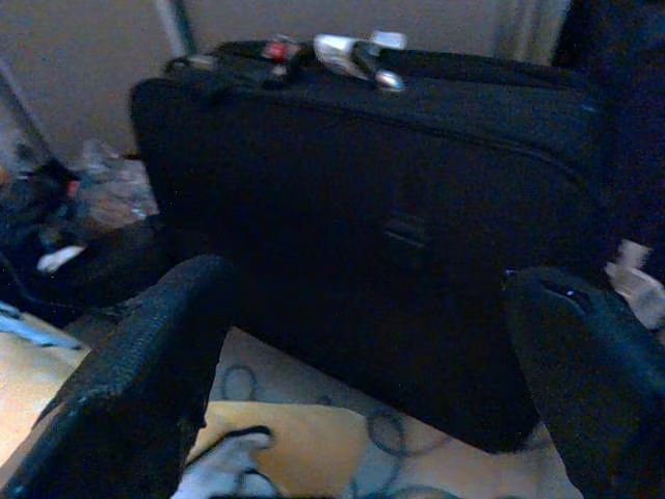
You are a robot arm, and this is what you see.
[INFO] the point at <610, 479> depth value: 6.7 centimetres.
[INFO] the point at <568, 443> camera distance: 7.7 centimetres.
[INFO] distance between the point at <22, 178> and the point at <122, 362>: 124.9 centimetres.
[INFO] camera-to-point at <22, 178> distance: 104.4 centimetres.
